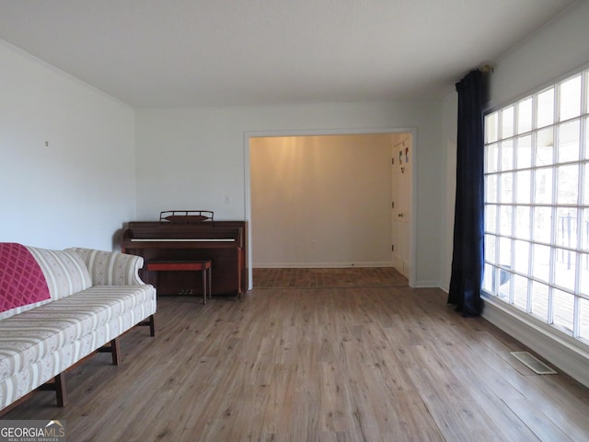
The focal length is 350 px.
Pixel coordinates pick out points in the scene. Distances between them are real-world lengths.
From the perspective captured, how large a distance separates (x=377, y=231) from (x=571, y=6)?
13.3 feet

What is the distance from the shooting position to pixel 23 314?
87.3 inches

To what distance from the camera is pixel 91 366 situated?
2.48m

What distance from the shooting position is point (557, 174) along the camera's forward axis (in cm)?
244

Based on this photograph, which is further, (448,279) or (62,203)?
(448,279)

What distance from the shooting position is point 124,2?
2.12 metres

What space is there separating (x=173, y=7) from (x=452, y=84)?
2.88 m

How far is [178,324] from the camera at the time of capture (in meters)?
3.32

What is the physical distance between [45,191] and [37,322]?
149 cm

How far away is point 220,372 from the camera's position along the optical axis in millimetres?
2359

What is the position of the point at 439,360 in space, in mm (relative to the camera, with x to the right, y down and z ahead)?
(1023, 984, 2504)

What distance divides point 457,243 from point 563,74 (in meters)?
1.80

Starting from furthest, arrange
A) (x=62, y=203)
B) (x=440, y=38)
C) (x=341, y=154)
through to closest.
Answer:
1. (x=341, y=154)
2. (x=62, y=203)
3. (x=440, y=38)

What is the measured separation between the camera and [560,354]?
7.70 feet

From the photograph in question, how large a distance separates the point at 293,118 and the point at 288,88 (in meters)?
0.68

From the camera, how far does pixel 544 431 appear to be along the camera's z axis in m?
1.71

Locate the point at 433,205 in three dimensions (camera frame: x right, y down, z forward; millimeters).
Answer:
(1743, -191, 4465)

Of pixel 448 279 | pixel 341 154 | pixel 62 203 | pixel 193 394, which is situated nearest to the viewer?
pixel 193 394

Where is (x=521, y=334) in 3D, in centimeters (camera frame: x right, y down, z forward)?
(178, 89, 279)

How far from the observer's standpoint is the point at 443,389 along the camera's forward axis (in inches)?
83.4

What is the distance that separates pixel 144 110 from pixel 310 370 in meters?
3.87

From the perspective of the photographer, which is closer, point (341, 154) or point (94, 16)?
point (94, 16)

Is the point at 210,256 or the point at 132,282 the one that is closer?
the point at 132,282
